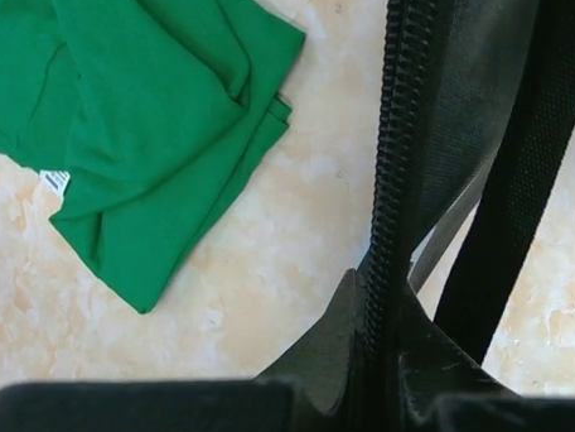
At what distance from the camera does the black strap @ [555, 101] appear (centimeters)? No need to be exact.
11cm

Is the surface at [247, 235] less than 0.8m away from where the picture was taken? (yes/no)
yes

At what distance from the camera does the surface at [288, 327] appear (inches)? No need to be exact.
14in

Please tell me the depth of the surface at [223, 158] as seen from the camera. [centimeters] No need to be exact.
35cm

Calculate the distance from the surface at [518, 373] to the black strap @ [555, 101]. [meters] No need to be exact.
0.22m

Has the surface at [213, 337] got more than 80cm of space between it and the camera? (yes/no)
no

